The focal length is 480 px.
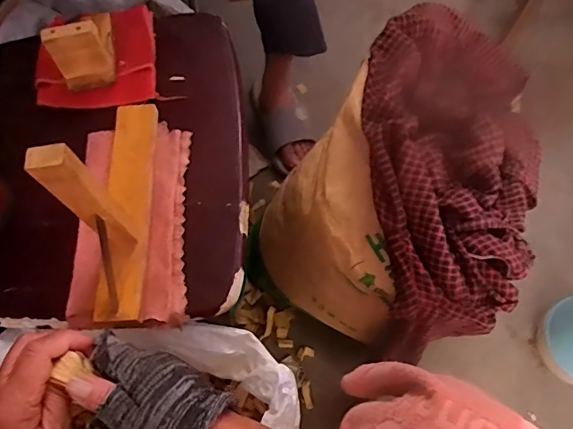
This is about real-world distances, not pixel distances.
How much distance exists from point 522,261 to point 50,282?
21.64 inches

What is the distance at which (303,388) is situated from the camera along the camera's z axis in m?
0.843

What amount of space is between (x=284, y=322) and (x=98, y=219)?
20.98 inches

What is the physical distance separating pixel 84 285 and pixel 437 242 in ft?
1.309

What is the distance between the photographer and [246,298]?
3.055 ft

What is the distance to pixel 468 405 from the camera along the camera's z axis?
1.269 feet

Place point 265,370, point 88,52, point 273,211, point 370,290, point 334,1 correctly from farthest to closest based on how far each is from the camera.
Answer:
point 334,1, point 273,211, point 370,290, point 88,52, point 265,370

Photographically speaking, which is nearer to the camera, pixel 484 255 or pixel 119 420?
pixel 119 420

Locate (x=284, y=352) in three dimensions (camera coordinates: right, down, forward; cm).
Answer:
(-0.5, 26.0, 88.9)

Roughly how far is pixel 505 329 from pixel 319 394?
0.349m

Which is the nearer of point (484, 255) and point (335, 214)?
point (484, 255)

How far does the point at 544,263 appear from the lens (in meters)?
0.925

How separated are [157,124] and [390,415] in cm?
41.3

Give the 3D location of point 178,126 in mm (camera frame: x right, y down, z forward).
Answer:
(-132, -106, 590)

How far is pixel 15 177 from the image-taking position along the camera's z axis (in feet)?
1.981

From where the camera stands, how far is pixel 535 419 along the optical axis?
82.0 centimetres

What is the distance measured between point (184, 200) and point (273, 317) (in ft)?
1.415

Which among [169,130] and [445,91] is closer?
[169,130]

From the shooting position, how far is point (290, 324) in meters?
0.903

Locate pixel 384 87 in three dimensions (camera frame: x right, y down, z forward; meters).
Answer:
(0.122, -0.158, 0.623)

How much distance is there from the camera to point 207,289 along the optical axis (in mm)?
503

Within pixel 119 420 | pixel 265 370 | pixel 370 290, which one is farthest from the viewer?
pixel 370 290

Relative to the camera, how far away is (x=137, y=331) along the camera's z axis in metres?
0.518
